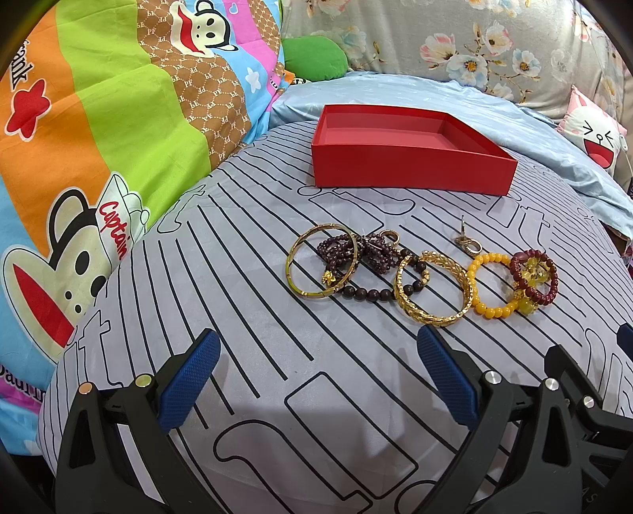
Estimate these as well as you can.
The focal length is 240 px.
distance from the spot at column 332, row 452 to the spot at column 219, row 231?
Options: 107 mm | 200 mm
200 mm
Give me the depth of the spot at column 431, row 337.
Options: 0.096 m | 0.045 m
0.096 m
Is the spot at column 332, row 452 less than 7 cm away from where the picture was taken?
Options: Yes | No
No
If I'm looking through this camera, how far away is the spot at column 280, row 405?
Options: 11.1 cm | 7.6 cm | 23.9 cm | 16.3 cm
11.1 cm
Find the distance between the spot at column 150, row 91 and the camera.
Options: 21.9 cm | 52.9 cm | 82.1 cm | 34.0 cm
21.9 cm
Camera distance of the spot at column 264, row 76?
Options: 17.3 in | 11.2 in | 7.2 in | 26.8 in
17.3 in
